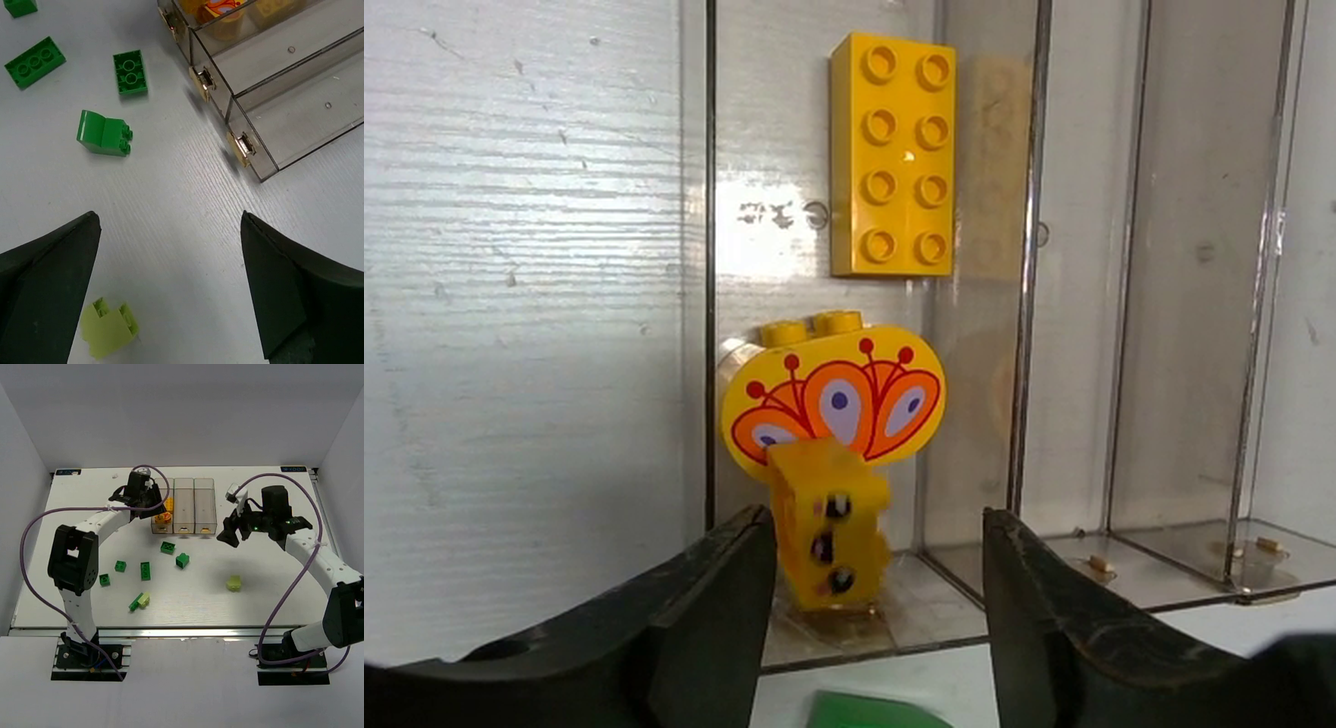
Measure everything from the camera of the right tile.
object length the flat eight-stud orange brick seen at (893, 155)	2.5 inches.
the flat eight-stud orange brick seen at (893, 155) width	1.4 inches.
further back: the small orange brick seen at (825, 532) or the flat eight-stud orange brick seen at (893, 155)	The flat eight-stud orange brick.
